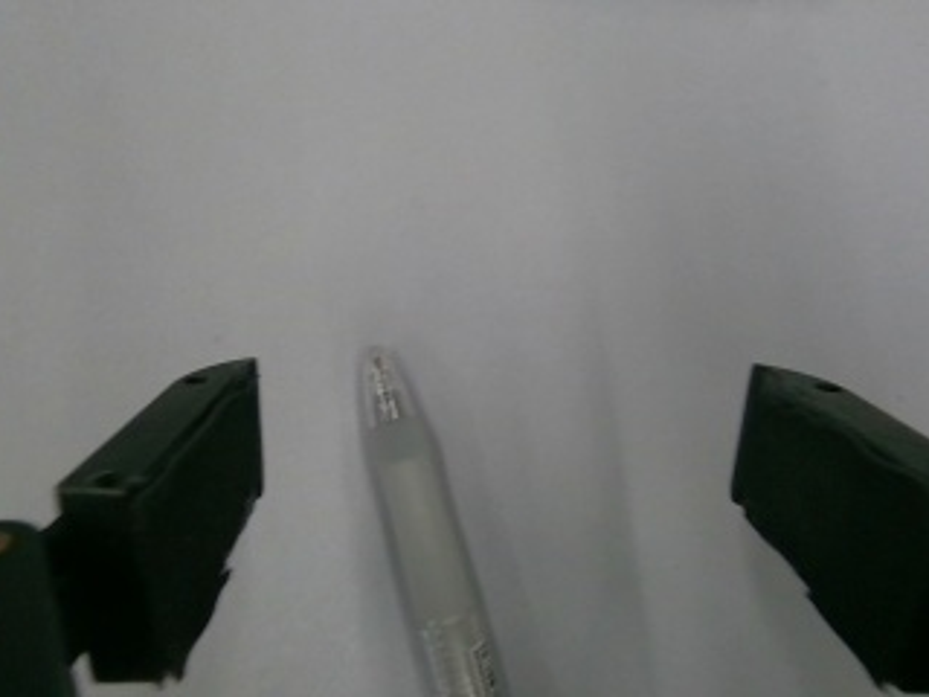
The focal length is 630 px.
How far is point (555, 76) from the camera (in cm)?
14.4
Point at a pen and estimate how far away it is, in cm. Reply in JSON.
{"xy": [419, 515], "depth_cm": 12.9}
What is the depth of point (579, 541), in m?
0.128
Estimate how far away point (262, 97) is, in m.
0.145
